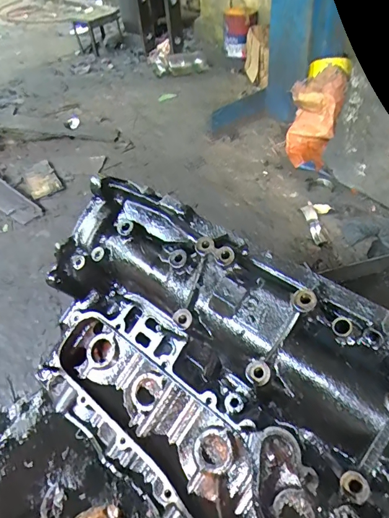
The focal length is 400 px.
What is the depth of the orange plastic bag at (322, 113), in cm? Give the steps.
Endpoints: (325, 58), (299, 167)
Physical size: about 37.0 cm
Size in the image = sqrt((325 - 299)^2 + (167 - 58)^2) = 112 px
Distance = focal length * physical size / size in the image = 400 * 37.0 / 112 = 132.1 cm
